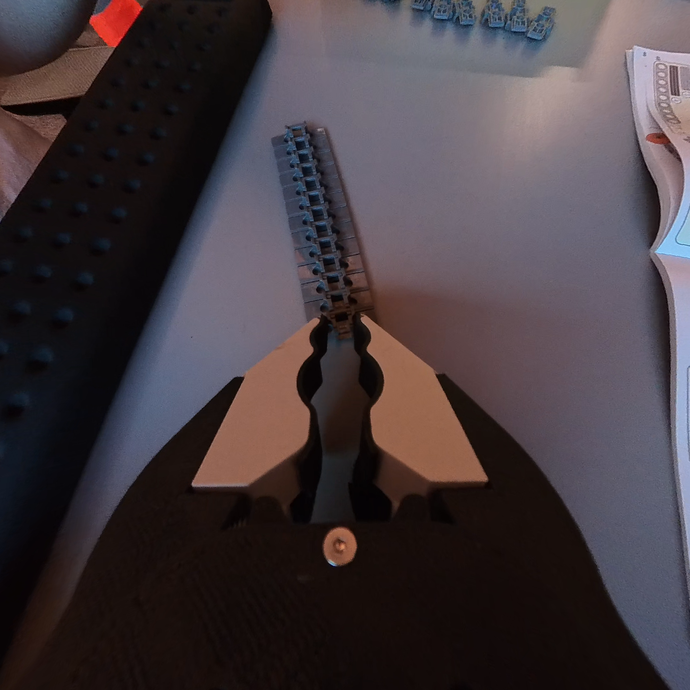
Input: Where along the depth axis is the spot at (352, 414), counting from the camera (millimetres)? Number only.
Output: 144
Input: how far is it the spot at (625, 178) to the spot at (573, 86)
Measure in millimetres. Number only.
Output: 87
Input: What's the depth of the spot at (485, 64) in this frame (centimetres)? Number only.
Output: 22.1
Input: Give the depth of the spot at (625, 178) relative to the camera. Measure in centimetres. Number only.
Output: 18.2
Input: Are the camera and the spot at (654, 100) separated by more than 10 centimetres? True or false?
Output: True
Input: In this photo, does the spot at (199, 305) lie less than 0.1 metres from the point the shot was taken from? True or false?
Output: False
